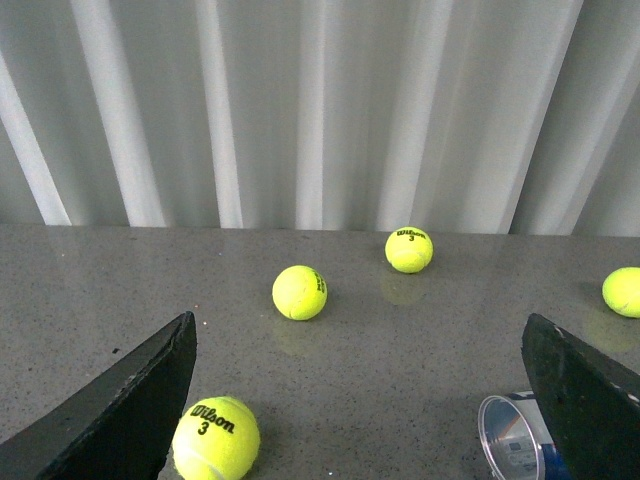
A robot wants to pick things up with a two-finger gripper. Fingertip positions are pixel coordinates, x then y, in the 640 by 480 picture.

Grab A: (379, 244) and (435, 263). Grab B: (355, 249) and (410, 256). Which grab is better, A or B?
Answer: A

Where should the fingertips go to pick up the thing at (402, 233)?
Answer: [[380, 247], [435, 254]]

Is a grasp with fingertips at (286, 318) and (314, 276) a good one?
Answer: Yes

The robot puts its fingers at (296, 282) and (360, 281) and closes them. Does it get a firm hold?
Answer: No

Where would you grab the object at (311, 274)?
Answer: [[268, 288], [331, 303]]

